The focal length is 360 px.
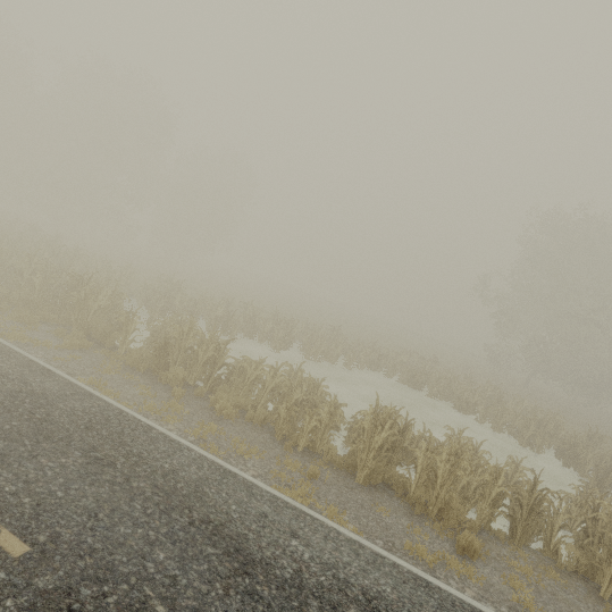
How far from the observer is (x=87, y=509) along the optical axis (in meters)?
5.44

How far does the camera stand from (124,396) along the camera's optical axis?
9.63 metres

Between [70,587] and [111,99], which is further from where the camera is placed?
[111,99]

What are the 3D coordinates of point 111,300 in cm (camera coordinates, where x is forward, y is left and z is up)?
(1421, 730, 18)

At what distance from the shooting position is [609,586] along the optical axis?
7.21 metres

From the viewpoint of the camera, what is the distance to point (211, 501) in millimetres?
6411

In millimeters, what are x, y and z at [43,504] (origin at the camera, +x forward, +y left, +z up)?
(5299, 3691, -2825)

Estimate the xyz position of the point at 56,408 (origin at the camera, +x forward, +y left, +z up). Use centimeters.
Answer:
(783, 517, -215)

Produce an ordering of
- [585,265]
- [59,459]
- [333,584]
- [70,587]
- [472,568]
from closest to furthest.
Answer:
1. [70,587]
2. [333,584]
3. [59,459]
4. [472,568]
5. [585,265]

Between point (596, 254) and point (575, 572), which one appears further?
point (596, 254)

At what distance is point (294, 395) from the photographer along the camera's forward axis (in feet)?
36.9

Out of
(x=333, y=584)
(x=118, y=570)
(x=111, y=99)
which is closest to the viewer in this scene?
(x=118, y=570)

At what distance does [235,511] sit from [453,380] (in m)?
18.2

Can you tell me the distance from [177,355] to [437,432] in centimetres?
1246

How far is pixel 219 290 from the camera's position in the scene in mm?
33254

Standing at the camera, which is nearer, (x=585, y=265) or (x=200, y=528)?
(x=200, y=528)

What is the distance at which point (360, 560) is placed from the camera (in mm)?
6073

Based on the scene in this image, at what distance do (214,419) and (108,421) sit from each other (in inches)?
105
